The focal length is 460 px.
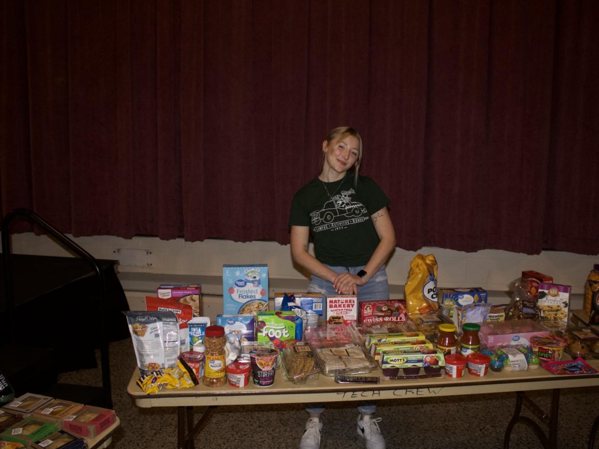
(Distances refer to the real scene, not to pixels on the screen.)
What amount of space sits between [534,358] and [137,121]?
312 centimetres

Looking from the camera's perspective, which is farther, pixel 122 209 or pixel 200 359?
pixel 122 209

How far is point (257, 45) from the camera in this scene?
3322 mm

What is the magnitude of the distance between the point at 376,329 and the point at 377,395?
0.36m

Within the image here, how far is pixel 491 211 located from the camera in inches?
130

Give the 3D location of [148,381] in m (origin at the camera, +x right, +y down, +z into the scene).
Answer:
(-0.49, 0.51, 1.52)

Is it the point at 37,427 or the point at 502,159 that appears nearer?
the point at 37,427

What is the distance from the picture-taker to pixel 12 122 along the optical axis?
3716mm

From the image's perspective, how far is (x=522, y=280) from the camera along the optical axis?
7.09ft

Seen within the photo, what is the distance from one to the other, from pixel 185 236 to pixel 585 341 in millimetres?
2724

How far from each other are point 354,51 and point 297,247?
5.48ft

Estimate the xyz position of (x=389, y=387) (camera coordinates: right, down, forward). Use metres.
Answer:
(0.30, 0.55, 1.53)

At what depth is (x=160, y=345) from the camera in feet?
5.14

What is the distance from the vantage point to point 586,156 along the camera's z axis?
125 inches

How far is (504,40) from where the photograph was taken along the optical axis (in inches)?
123

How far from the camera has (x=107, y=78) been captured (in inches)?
140

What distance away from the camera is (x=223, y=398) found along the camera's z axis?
1513 millimetres

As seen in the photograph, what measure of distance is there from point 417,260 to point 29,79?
3.30m

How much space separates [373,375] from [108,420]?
86cm

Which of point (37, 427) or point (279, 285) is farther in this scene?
point (279, 285)

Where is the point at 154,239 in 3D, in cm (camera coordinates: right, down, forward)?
(-117, 12, 374)
